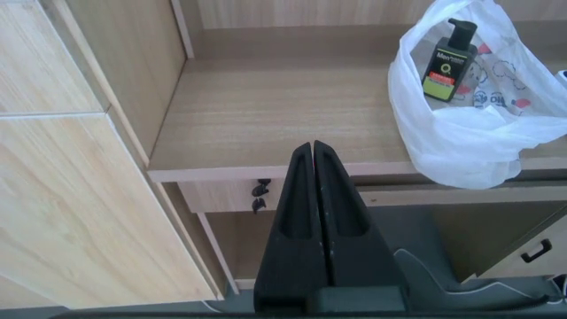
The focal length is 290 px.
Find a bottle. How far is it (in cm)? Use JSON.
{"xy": [455, 51], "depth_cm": 48.8}
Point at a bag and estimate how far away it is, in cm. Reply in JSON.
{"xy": [467, 134], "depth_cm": 37.5}
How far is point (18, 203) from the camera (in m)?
0.465
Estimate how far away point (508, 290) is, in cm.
103.7
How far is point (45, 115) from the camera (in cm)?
34.4
